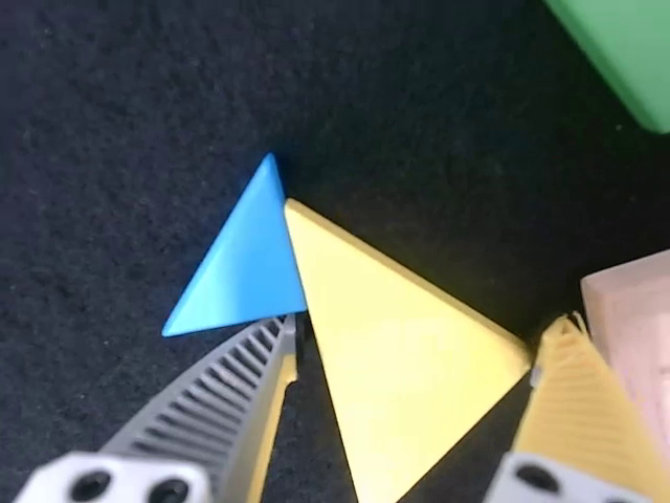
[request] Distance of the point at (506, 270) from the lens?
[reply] About 4.0 inches.
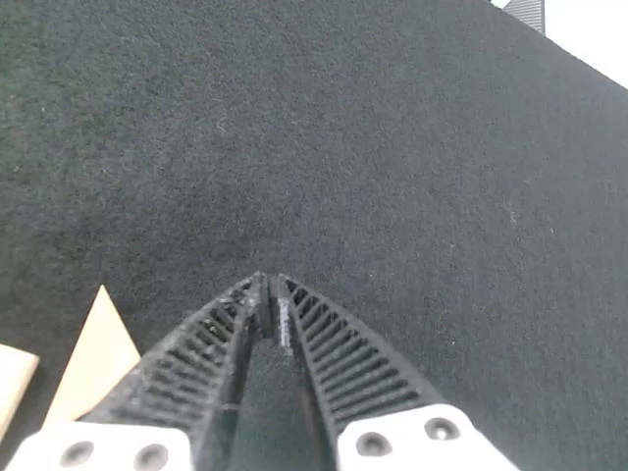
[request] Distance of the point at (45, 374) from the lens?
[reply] About 5.7 inches.
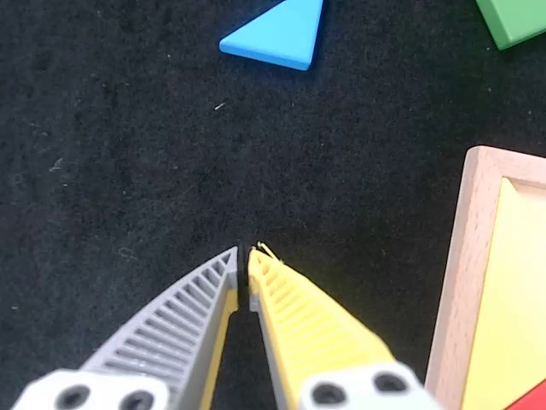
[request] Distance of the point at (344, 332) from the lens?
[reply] About 3.5 inches.
